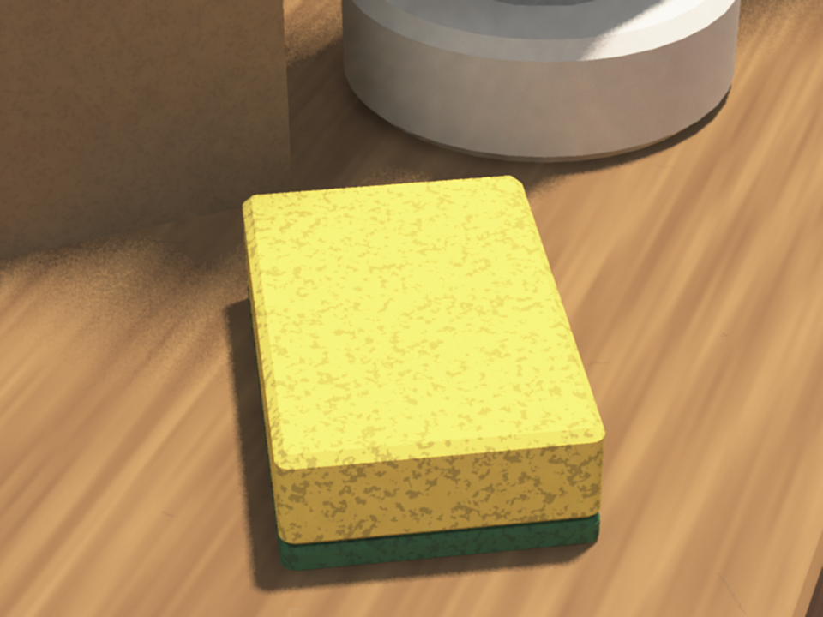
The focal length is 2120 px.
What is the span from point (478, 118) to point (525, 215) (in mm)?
71

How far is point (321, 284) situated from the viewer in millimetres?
445

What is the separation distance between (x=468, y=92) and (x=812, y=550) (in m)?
0.164

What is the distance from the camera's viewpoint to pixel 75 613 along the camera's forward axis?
404 millimetres

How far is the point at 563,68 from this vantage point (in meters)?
0.520

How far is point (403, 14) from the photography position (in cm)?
53.3

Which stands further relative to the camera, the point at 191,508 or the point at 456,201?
the point at 456,201

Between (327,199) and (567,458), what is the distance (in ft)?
0.324

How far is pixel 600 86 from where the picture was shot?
0.525 m

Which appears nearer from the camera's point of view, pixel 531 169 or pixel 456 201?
pixel 456 201

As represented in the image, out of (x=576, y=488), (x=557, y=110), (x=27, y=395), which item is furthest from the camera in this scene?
(x=557, y=110)

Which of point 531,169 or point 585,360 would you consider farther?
point 531,169

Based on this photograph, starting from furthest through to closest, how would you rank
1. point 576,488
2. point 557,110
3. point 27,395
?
point 557,110 > point 27,395 > point 576,488

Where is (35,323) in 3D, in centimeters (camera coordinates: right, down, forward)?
(-8.6, 0.3, 48.3)

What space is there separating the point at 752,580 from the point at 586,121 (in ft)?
0.516

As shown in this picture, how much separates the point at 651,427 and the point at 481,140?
0.373 feet

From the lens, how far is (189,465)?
1.445 ft

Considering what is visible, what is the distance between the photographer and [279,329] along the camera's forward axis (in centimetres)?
43.1

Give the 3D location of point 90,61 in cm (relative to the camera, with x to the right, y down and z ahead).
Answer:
(-7.4, -5.7, 48.6)

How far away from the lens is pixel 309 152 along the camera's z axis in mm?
545

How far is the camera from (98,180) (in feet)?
1.653

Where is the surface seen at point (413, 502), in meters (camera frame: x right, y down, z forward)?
(0.000, 0.037, 0.406)

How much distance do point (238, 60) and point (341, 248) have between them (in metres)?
0.069
